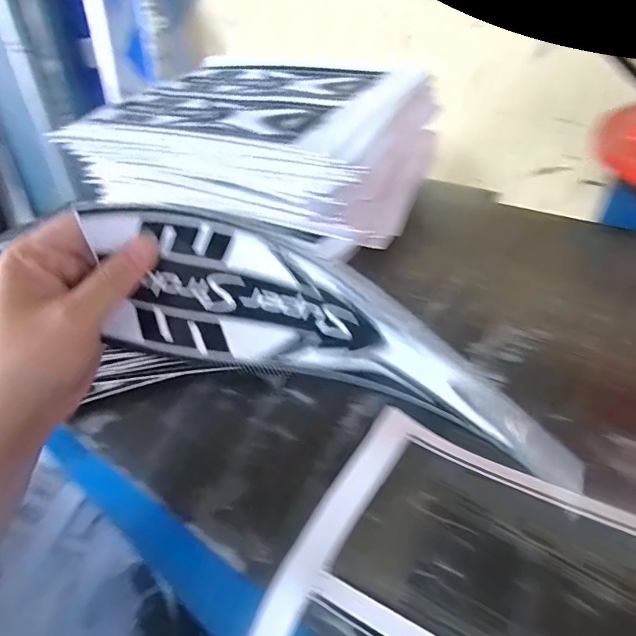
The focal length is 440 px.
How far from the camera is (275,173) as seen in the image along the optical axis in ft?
1.24

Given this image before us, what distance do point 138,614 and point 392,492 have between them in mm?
565

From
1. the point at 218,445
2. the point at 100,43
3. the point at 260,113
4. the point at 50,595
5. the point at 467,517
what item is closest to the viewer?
the point at 467,517

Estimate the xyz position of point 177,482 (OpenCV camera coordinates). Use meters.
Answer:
(-0.091, 0.107, 0.287)

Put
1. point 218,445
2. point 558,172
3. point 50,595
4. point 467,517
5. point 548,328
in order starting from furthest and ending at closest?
point 558,172
point 50,595
point 548,328
point 218,445
point 467,517

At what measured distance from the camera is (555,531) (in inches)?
9.48

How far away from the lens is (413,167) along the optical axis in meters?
0.53

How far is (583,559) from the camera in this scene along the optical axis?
227mm

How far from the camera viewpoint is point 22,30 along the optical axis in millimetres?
1351

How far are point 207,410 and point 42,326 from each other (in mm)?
138

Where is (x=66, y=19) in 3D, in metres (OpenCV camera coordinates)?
(-0.835, -0.991, 1.468)

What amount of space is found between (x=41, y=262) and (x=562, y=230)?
0.45 meters

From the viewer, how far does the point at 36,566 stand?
20.85 inches

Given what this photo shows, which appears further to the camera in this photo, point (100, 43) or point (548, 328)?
point (100, 43)

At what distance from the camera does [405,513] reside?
252 mm

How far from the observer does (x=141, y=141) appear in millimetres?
436

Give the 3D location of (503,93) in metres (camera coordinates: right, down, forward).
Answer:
(0.358, -0.435, 0.855)

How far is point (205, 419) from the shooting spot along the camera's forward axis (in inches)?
12.52

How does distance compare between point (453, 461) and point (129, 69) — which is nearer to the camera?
point (453, 461)

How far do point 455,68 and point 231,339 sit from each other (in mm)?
854

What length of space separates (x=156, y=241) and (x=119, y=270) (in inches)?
0.97

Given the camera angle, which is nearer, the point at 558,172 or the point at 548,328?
the point at 548,328

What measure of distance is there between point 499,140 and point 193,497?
3.007ft
